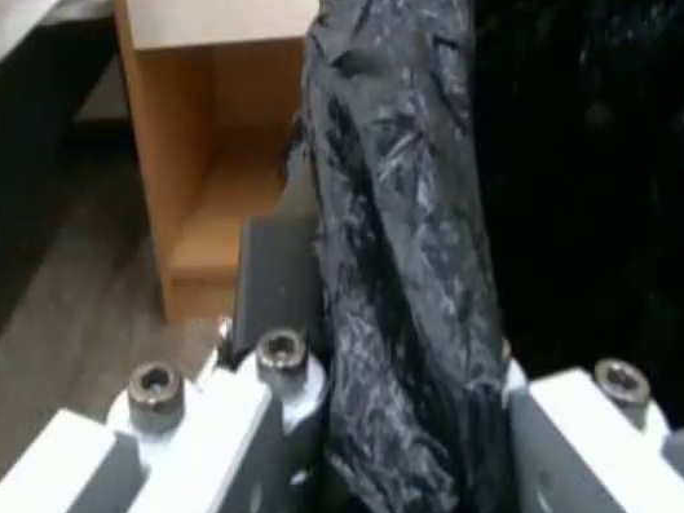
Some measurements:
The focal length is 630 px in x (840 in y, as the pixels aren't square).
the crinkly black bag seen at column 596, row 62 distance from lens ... 0.182 meters
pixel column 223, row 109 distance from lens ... 0.997 meters
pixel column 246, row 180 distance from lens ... 0.888 meters
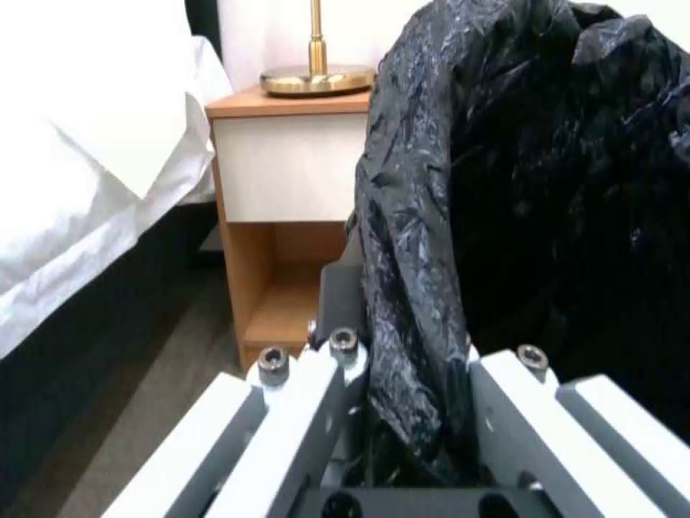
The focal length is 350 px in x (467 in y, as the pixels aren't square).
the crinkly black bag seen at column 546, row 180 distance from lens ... 0.175 meters
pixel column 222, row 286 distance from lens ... 1.073 meters
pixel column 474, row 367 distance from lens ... 0.088 meters
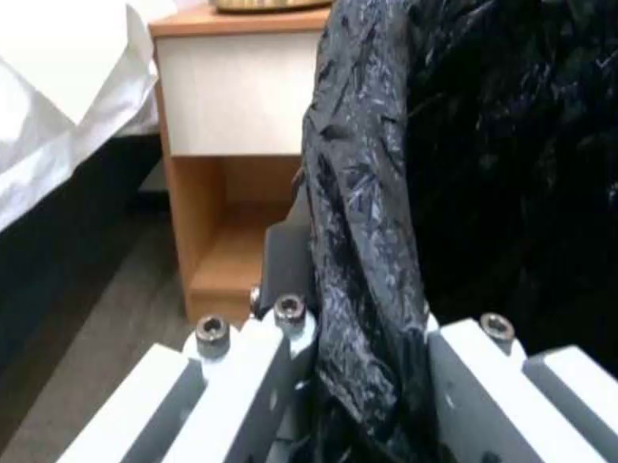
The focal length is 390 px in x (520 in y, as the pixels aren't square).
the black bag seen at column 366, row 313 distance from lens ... 0.093 meters
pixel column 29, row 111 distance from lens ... 0.374 meters
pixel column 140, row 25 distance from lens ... 0.465 meters
